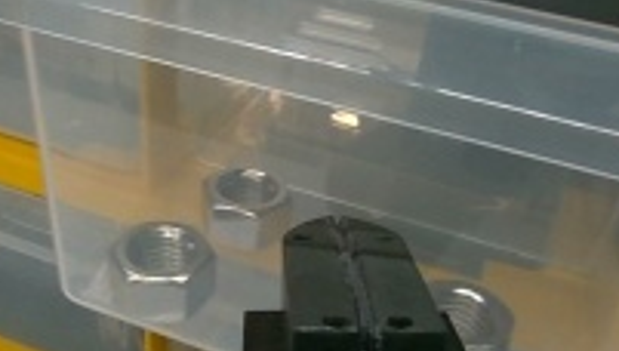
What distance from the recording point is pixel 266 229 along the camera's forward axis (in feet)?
0.431

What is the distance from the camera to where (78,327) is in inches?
9.15

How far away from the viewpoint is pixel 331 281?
0.309 feet

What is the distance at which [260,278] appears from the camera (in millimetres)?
137

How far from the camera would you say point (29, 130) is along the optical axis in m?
0.191

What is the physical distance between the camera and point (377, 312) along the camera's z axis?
0.086 m

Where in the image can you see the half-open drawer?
(398, 143)

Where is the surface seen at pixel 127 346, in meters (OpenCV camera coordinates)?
(-0.064, 0.060, 0.227)

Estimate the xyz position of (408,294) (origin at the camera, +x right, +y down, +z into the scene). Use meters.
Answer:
(0.013, 0.016, 0.090)

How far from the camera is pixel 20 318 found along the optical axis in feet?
0.792

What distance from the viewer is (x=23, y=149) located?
19.1cm
